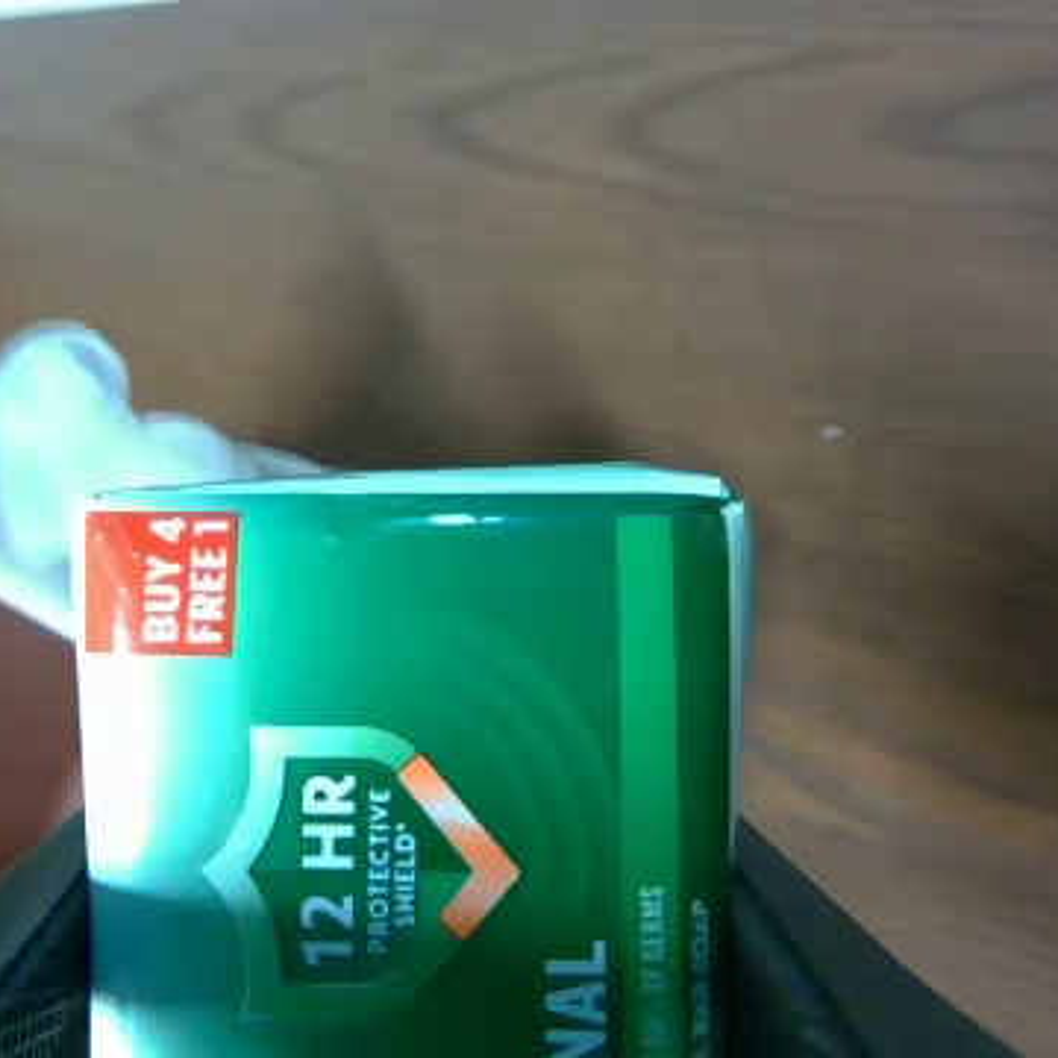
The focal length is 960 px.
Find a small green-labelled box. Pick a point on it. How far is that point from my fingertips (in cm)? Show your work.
Where the fingertips would meet: at (403, 875), depth ~ 9.5 cm
Small green-labelled box: at (418, 659), depth ~ 7.1 cm
Forward = object depth - fingertip depth = 7.1 - 9.5 = -2.4 cm
Right of the fingertips ~ 0.1 cm
Down from the fingertips ~ -2.5 cm
Straight-line distance = sqrt(forward**2 + right**2 + down**2) = sqrt((-2.4)**2 + 0.1**2 + (-2.5)**2) = 3.5 cm
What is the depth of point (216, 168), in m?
0.49
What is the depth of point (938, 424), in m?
0.28
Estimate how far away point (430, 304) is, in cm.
38.7
